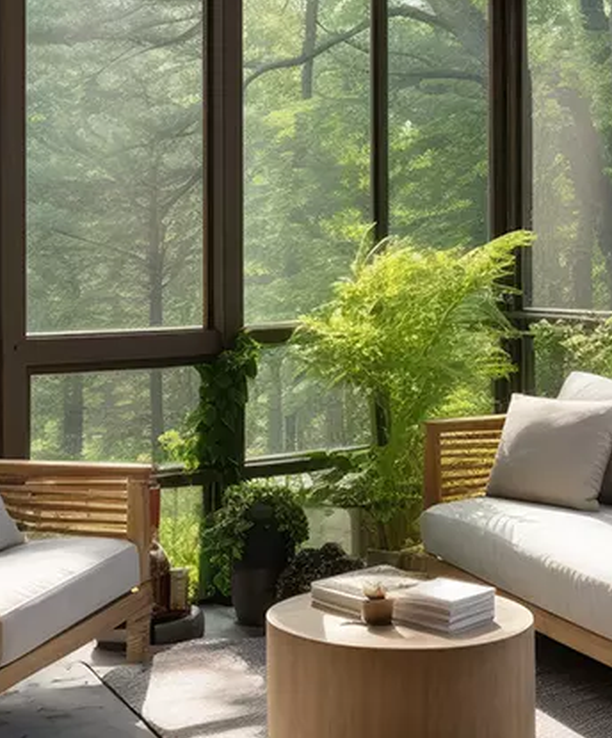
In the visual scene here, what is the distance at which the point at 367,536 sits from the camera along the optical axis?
5.65 meters

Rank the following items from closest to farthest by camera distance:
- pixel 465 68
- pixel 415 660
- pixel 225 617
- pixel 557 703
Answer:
1. pixel 415 660
2. pixel 557 703
3. pixel 225 617
4. pixel 465 68

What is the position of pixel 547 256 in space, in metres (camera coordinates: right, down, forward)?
(1.20, -0.56, 6.09)

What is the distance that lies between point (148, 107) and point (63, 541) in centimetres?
190

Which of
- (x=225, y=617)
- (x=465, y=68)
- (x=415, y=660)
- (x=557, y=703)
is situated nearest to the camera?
(x=415, y=660)

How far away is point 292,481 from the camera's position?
569cm

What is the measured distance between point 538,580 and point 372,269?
175 centimetres

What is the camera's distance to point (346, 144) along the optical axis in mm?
5729

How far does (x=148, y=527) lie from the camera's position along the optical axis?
14.6ft

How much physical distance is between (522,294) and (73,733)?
10.8 ft

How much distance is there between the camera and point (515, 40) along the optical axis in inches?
244

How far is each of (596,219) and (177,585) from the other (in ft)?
8.49

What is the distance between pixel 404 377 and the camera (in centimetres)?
543

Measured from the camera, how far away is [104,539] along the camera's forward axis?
436cm

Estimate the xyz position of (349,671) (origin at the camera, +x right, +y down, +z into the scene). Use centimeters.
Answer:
(12, 80, 335)

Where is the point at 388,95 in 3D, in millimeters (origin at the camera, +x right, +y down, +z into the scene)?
(394, -1311, 5832)

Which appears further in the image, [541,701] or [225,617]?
[225,617]

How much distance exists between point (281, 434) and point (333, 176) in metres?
1.21

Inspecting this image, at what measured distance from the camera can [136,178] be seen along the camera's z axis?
204 inches

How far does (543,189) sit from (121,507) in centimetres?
278

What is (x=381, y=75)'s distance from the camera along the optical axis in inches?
228

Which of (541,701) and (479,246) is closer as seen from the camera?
(541,701)

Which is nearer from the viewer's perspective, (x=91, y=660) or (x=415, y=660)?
(x=415, y=660)
